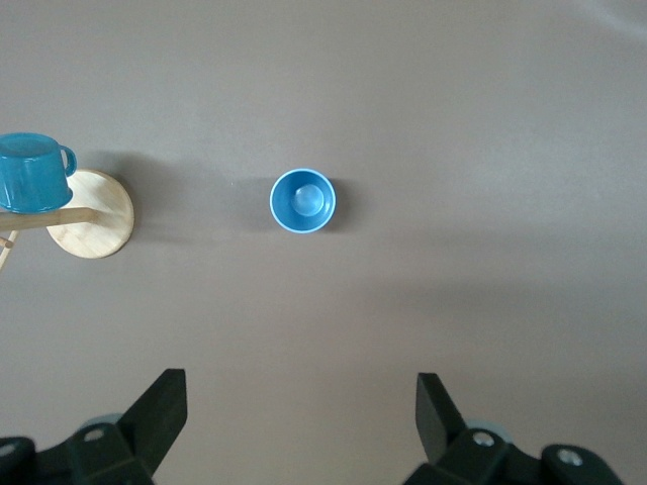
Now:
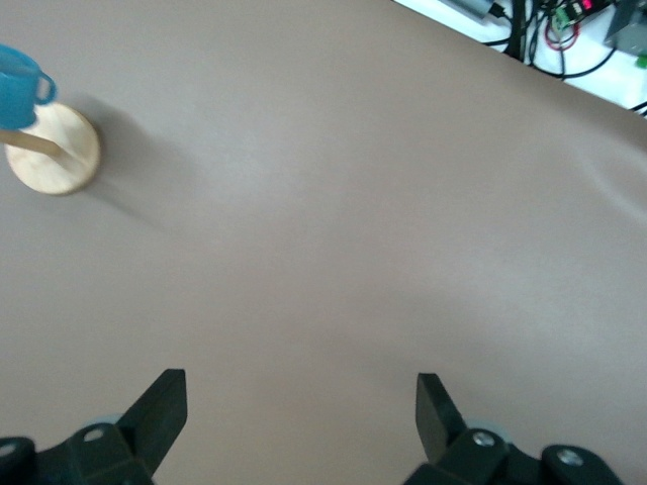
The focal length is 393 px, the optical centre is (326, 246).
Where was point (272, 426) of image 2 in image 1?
[391, 376]
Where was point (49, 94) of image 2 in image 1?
[69, 163]
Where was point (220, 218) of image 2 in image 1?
[267, 211]
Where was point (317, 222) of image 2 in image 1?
[357, 177]
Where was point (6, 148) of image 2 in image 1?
[47, 230]
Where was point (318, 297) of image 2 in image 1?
[386, 245]
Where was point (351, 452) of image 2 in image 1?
[470, 369]
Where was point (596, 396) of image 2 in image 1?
out of view
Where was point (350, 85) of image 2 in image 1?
[334, 33]
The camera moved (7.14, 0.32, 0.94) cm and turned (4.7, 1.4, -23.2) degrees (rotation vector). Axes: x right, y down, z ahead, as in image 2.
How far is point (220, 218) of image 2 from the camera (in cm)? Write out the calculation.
Match in image 1: (267, 211)
Lens distortion: small
Without the rotation = (267, 211) rotated by (-4.7, -1.4, 23.2) degrees = (270, 220)
Parallax in x = 270 − 220 = 50 px
Pixels from centre = 270 − 326 = -56 px
Depth = (focal length × move right − pixels from centre × move ahead) / parallax = (393 × 7.14 − (-56) × 0.94) / 50 = (2806.02 − (-52.64)) / 50 = 2858.66 / 50 = 57.2 cm
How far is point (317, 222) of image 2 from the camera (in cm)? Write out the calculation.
Match in image 1: (357, 177)
Lens distortion: small
Without the rotation = (357, 177) rotated by (-4.7, -1.4, 23.2) degrees = (365, 225)
Parallax in x = 365 − 317 = 48 px
Pixels from centre = 365 − 326 = 39 px
Depth = (focal length × move right − pixels from centre × move ahead) / parallax = (393 × 7.14 − 39 × 0.94) / 48 = (2806.02 − 36.66) / 48 = 2769.36 / 48 = 57.7 cm
